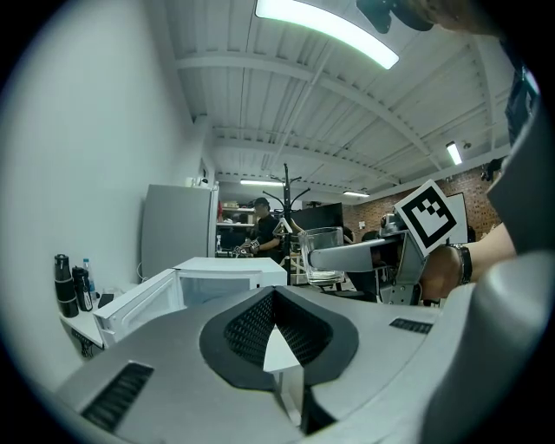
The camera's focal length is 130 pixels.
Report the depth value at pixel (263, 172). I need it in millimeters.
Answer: 3329mm.
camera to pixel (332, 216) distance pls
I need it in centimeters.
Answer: 216.8cm.
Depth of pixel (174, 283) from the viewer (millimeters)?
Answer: 372mm.
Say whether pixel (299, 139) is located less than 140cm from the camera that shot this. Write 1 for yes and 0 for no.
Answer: 0
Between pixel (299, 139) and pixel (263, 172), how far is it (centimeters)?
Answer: 145.1cm.
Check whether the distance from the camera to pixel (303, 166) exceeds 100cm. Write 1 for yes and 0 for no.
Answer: 1
